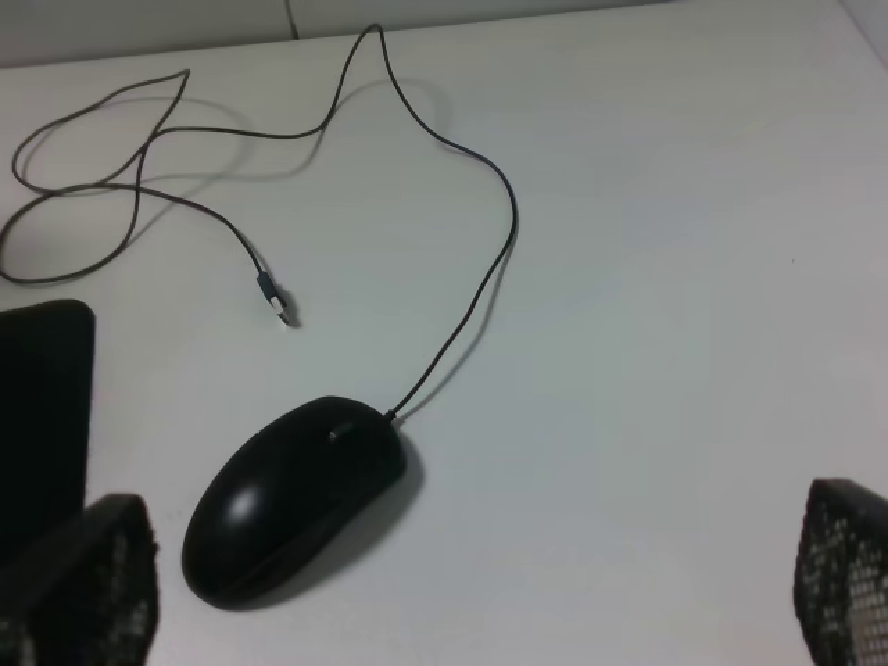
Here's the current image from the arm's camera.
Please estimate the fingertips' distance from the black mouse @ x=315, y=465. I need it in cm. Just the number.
26.6

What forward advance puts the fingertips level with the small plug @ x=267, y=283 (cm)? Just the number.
35.5

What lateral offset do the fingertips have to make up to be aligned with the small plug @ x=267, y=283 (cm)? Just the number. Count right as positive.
-9.3

